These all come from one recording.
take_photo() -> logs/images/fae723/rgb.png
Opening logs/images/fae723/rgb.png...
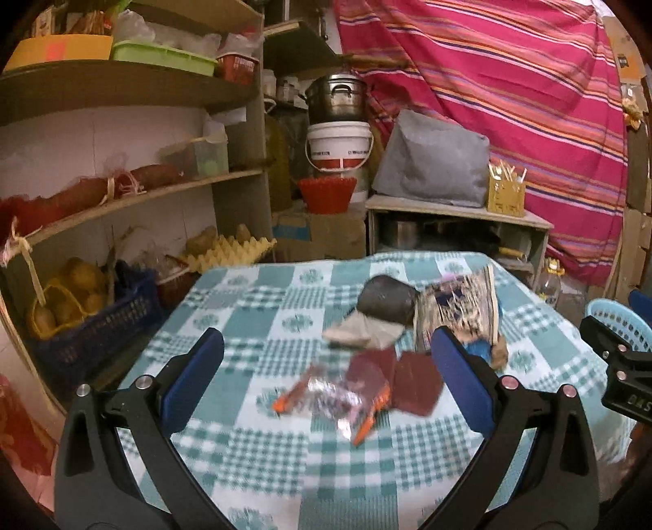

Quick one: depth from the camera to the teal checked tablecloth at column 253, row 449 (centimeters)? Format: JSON {"value_cm": 18.6}
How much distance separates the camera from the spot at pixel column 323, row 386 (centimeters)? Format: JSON {"value_cm": 23.0}
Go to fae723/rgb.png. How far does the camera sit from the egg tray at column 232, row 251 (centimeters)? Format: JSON {"value_cm": 82.0}
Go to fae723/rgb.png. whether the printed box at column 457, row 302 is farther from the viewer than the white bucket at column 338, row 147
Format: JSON {"value": false}
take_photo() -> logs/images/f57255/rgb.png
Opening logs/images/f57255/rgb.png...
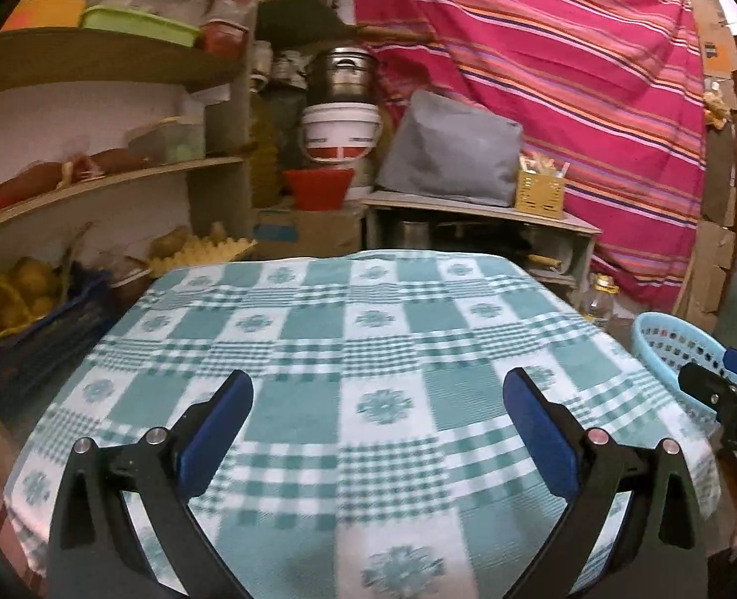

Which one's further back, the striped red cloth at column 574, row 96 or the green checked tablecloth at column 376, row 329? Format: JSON {"value": "striped red cloth"}
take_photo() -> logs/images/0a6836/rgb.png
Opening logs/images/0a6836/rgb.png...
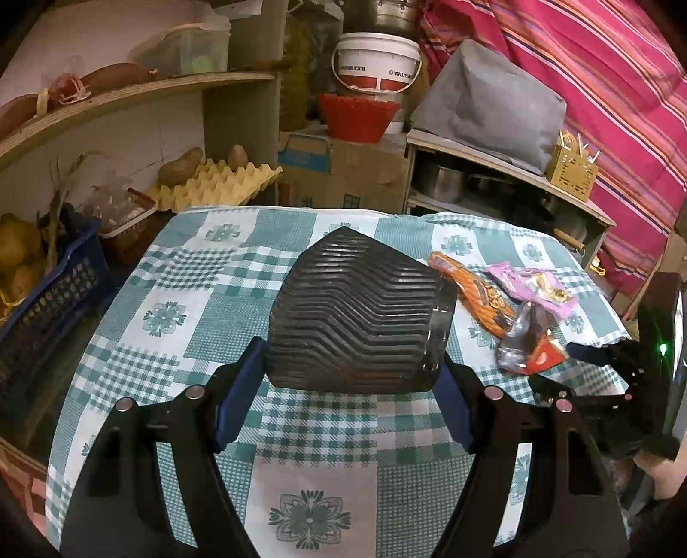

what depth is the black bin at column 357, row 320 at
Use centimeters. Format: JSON {"value_cm": 10.0}
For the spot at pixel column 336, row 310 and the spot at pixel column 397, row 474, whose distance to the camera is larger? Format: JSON {"value": "spot at pixel column 397, row 474"}
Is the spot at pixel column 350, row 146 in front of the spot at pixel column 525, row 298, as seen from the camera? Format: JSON {"value": false}
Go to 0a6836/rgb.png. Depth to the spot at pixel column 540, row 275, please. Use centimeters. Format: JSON {"value_cm": 26.6}
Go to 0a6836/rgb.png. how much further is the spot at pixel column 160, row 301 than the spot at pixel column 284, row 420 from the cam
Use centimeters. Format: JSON {"value_cm": 6.5}
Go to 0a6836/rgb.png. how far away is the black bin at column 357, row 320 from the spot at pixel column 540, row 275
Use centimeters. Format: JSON {"value_cm": 29.5}
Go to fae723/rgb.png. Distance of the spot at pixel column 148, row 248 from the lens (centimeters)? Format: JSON {"value_cm": 61.3}
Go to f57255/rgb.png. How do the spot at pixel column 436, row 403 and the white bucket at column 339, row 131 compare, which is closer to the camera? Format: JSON {"value": "spot at pixel column 436, row 403"}
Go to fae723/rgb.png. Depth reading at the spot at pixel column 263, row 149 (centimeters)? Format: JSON {"value_cm": 80.8}
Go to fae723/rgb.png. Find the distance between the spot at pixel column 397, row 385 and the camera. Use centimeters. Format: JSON {"value_cm": 24.5}
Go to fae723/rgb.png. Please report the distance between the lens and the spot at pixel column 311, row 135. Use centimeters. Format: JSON {"value_cm": 103.8}
